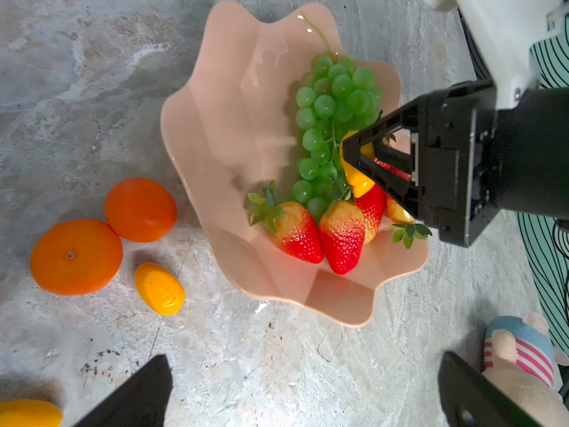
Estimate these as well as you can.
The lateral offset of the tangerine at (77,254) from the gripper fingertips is 5.0 inches left.
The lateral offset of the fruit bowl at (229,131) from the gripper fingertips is 2.3 inches left.
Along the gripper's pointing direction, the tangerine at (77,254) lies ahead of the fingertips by 2.7 inches.
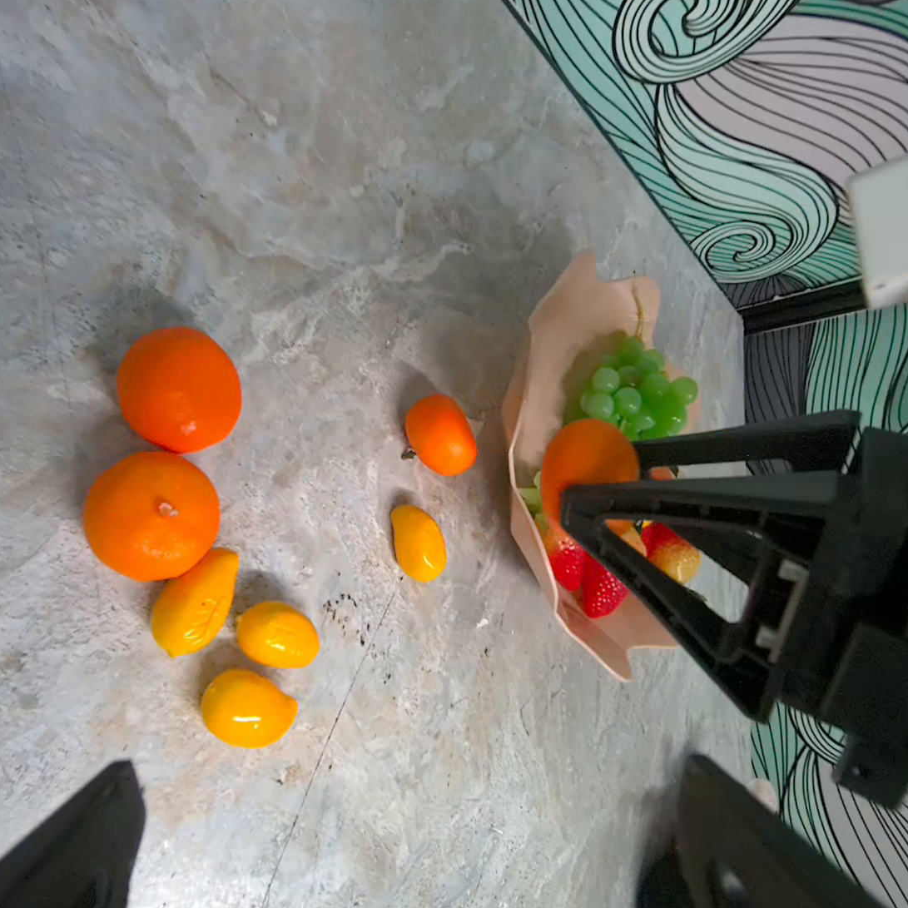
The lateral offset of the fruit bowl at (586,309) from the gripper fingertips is 4.9 inches right.
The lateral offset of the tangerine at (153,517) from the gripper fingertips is 3.2 inches left.
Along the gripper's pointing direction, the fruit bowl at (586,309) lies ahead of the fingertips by 12.7 inches.
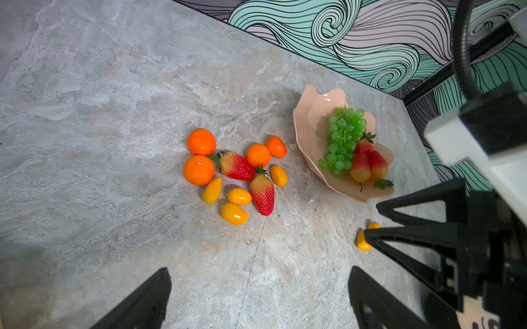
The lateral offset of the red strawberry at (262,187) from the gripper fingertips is 0.3 inches right.
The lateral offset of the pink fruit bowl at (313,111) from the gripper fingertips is 5.0 inches right.
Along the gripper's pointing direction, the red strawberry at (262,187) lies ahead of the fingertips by 7.2 inches.
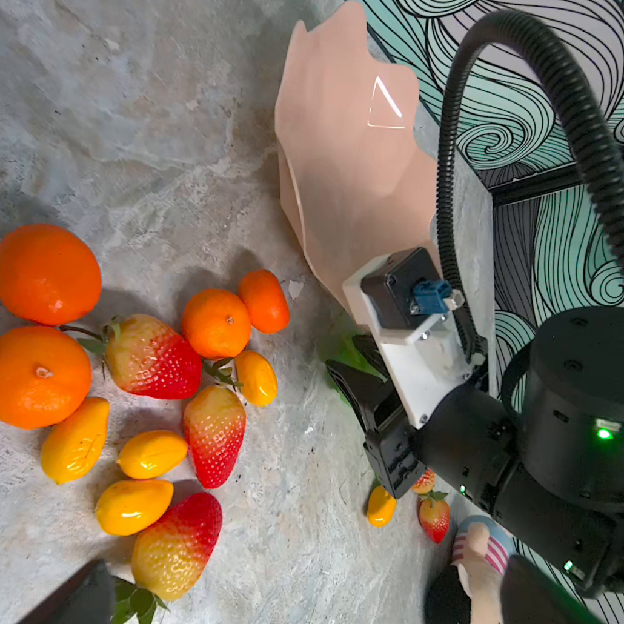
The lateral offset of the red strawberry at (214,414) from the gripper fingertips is 2.1 inches left.
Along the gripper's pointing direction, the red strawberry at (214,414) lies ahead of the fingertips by 5.4 inches.
